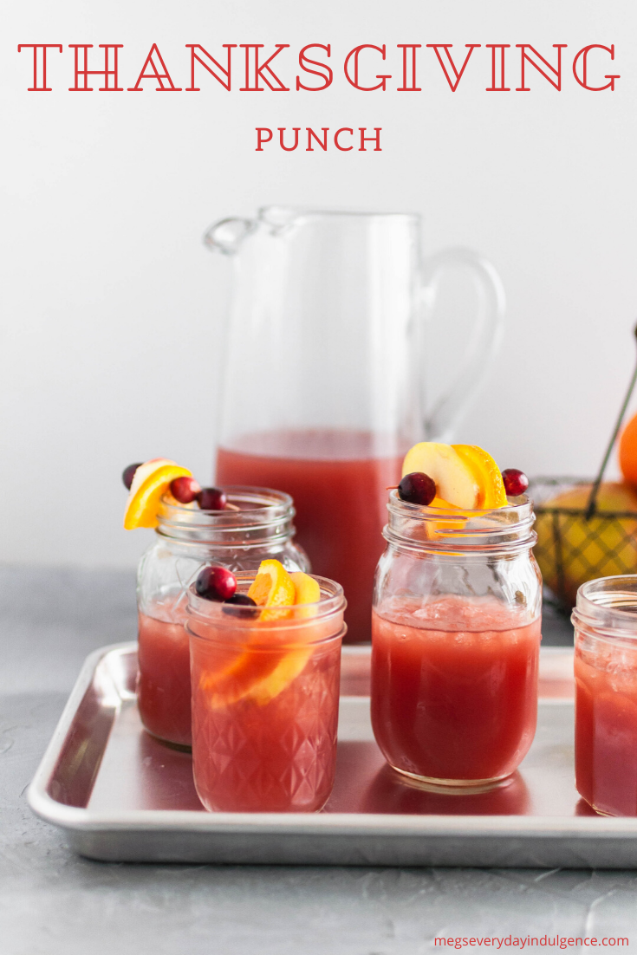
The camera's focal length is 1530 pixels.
Prompt: Please compute the straight-line distance between the fruit skewer garnish at (273,607) and the glass jar rim at (286,624). In meters, please.
Response: 0.008 m

Prompt: Measured side to side, is the fruit skewer garnish at (273,607) larger than 0.08 m?
A. No B. Yes
Response: A

Prompt: Confirm or deny: the glass pitcher at (338,374) is wider than 0.27 m.
A. No B. Yes
Response: A

Prompt: For a 0.11 m opening, is the pitcher handle at (477,342) narrow enough?
A. No B. Yes
Response: B

Prompt: What is the length of the glass pitcher at (338,374) at its widest or tallest, whichever is longer?
A. 0.239 m B. 0.133 m C. 0.429 m
Response: A

Prompt: depth of the pitcher handle at (477,342)
A. 1.433 m B. 0.935 m
Response: B

Prompt: How much does the glass jar rim at (286,624) measure along its longest side?
A. 0.067 m B. 0.034 m
Response: A

Prompt: Length of the straight line joining the pitcher handle at (477,342) and the glass pitcher at (338,374)?
A. 0.115 m B. 0.057 m C. 0.028 m D. 0.234 m
Response: A

